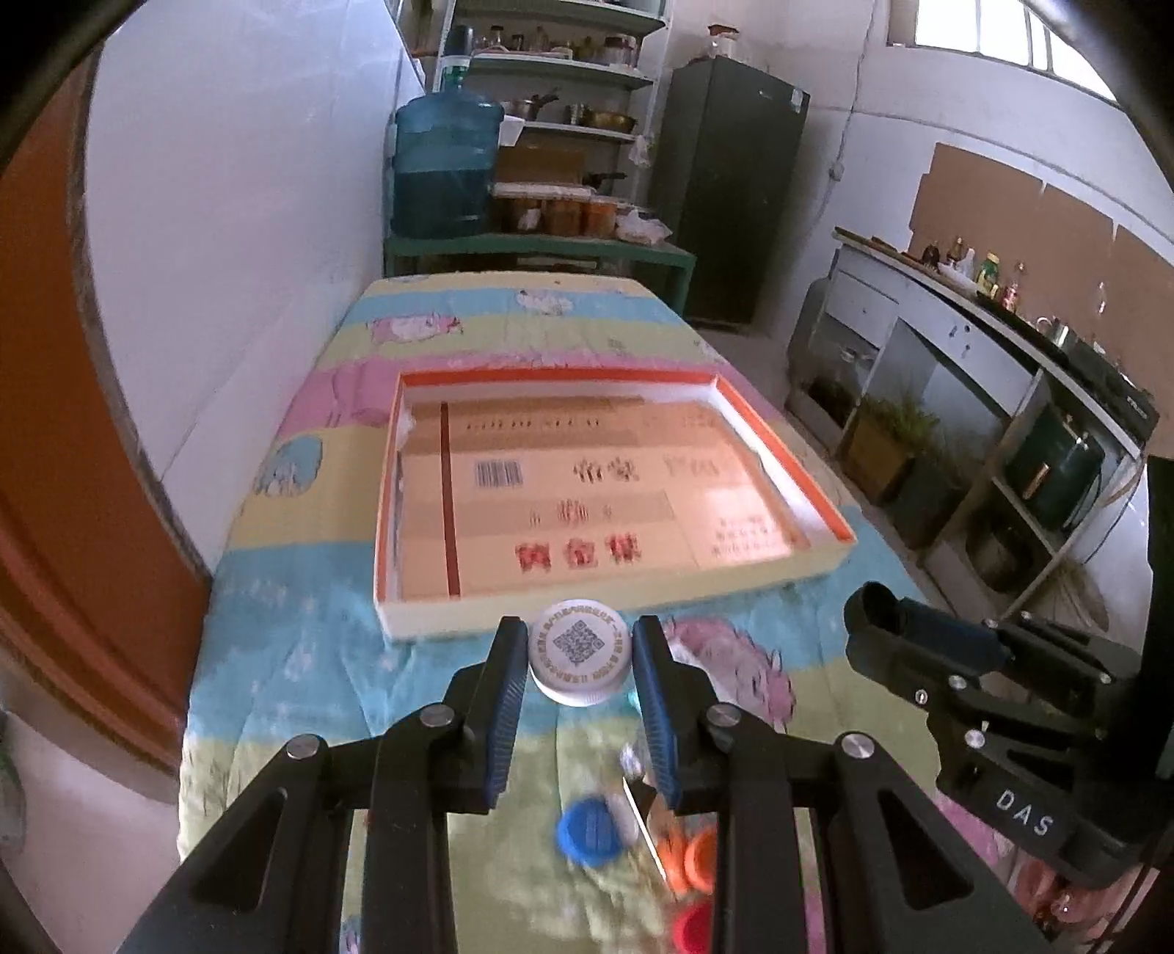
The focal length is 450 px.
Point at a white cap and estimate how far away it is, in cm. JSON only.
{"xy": [580, 643], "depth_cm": 11.6}
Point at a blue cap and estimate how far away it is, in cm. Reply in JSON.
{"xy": [585, 836], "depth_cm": 14.8}
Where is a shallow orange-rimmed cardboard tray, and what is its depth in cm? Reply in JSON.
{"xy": [532, 488], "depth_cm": 29.7}
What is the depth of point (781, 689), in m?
0.219
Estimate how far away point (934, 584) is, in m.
1.033
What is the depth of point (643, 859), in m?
0.150
